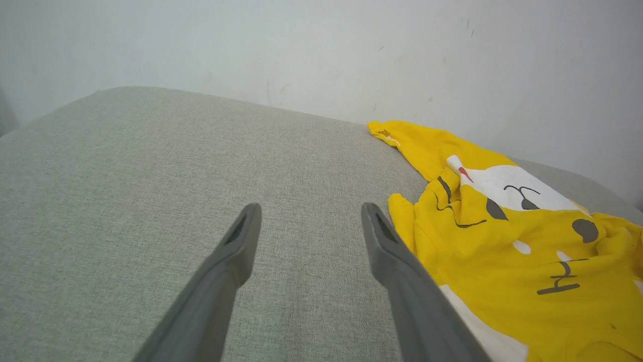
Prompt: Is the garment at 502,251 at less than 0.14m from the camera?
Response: no

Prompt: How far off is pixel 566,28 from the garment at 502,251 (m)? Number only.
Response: 0.591

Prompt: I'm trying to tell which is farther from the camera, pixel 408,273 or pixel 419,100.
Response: pixel 419,100

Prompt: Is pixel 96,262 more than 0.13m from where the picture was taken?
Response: yes

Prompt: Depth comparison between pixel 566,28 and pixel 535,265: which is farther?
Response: pixel 566,28

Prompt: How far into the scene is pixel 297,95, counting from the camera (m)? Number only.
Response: 0.604

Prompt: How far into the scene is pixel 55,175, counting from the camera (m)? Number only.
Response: 0.221

